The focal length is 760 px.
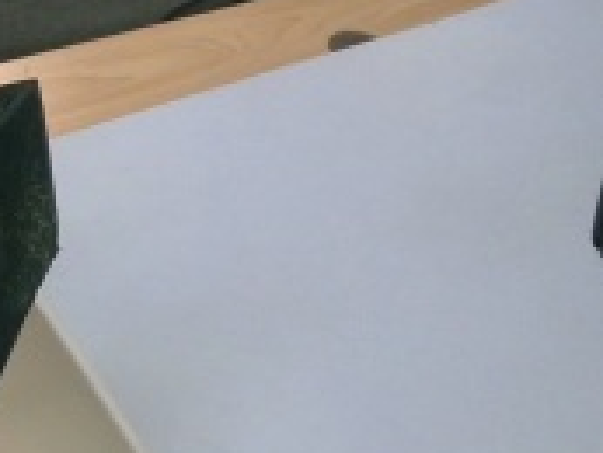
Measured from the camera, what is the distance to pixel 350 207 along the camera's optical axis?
0.41 metres

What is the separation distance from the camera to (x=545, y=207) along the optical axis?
0.45 metres

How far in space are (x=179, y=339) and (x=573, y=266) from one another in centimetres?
22.2

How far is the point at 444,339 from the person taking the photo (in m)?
0.36

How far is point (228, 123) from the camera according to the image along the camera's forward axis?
44.4cm

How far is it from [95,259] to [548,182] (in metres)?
0.28

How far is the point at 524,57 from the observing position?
56.8cm

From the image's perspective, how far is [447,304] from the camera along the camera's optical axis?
38.0 cm

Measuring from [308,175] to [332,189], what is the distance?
0.053 ft

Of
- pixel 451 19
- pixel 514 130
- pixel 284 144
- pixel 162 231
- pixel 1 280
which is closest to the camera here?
pixel 1 280

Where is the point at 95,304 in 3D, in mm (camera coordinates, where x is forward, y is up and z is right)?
(337, -35, -92)

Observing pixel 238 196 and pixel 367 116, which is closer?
pixel 238 196

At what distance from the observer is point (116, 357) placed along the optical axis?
32.1 centimetres

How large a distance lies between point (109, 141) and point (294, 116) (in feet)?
0.37

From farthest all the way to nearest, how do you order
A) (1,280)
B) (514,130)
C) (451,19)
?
(451,19)
(514,130)
(1,280)

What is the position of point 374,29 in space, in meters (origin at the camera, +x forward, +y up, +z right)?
(0.595, 0.156, 0.058)

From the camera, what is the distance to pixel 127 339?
32.8 cm

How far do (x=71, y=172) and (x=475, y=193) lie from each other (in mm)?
228

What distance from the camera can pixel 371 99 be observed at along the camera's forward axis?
49.0 centimetres

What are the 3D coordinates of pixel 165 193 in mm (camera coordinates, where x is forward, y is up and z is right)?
(394, 18, -71)

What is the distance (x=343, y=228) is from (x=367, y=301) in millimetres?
49

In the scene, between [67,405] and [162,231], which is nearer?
[67,405]
